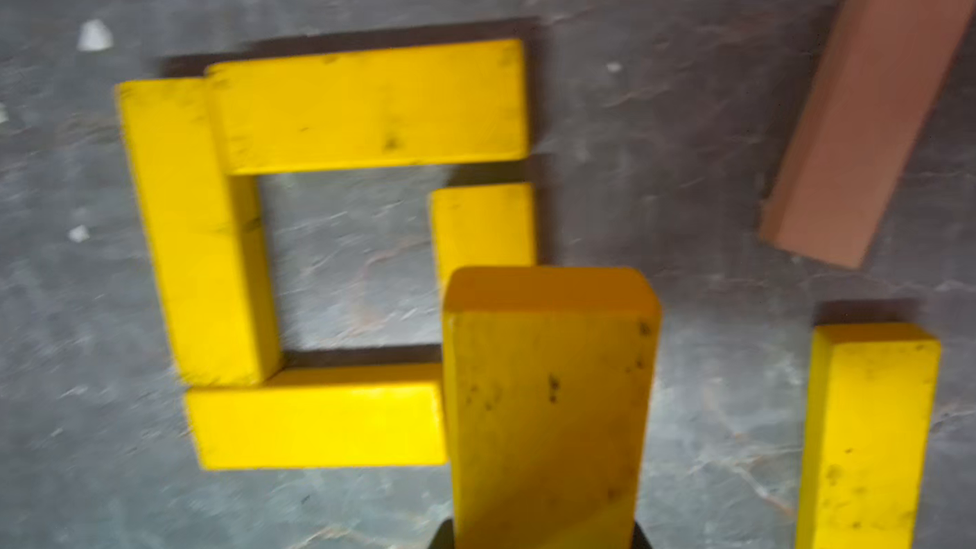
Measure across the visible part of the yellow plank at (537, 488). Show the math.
True size ≈ 3.0 cm
Edge pixels: (452, 488), (638, 488)
Size in the image = 638 - 452 = 186 px
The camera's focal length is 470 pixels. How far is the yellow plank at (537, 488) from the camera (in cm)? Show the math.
Distance from the camera = focal length × true size / size in the image = 470 × 3.0 / 186 = 7.6 cm
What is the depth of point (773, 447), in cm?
16.4
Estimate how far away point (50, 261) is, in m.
0.17
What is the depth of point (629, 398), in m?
0.07
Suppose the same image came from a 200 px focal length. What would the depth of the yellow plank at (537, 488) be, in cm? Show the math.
Distance from the camera = focal length × true size / size in the image = 200 × 3.0 / 186 = 3.2 cm
